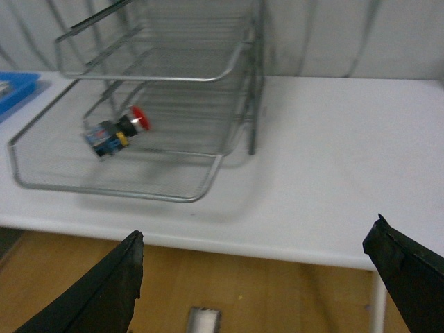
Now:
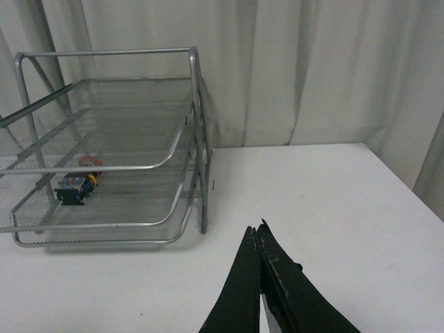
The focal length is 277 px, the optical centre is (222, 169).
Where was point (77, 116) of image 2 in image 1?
[136, 30]
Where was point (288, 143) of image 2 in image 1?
[349, 76]
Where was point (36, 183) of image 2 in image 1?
[102, 94]
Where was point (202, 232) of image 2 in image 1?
[251, 153]
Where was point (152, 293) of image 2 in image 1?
[202, 200]
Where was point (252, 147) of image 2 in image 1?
[308, 77]
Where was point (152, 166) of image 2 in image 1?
[211, 79]
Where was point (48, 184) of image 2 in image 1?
[111, 97]
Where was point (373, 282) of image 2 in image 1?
[418, 216]
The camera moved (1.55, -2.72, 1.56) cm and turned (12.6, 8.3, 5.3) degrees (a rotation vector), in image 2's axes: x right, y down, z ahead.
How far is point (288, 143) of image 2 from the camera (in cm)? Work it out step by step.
Match in image 1: (349, 76)
Lens distortion: small
With the camera's turn undone = (349, 76) rotated by (-12.6, -8.3, -5.3) degrees = (293, 135)
Shift in y = 135 - 143 = -8 px, too small to triangulate
Estimated depth ≈ 69.7 cm
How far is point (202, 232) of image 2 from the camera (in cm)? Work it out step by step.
Match in image 1: (251, 153)
Lens distortion: small
With the camera's turn undone = (251, 153) rotated by (-12.6, -8.3, -5.3) degrees = (212, 214)
Shift in y = 214 - 232 = -18 px
Pixels from centre = 214 - 169 = 45 px
Depth = (focal length * move down - pixels from centre * move ahead) / shift = (277 * (-2.72) - 45 * 1.56) / (-18) = (-753.44 - 70.2) / (-18) = -823.64 / (-18) = 45.8 cm
